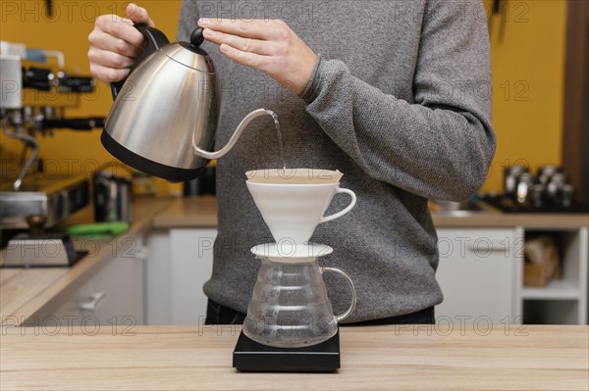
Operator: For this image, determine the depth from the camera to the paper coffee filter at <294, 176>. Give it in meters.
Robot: 1.46
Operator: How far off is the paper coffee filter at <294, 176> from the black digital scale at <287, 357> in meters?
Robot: 0.23
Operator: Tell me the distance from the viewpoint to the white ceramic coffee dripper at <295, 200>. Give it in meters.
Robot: 1.43
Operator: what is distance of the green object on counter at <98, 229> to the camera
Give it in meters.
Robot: 2.67
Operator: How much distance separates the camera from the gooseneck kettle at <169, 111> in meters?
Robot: 1.59
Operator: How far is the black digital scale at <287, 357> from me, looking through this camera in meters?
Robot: 1.41
